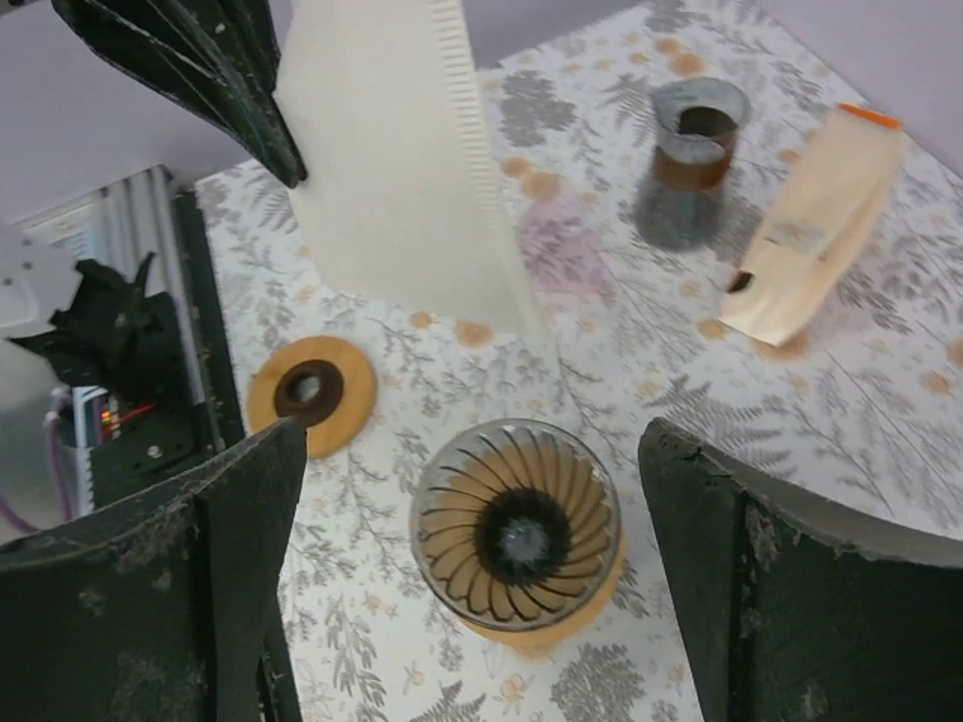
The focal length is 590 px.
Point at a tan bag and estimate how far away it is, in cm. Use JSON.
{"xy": [813, 218], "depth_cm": 43.8}
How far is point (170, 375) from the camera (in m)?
0.564
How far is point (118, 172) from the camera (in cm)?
72.5
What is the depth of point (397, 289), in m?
0.218
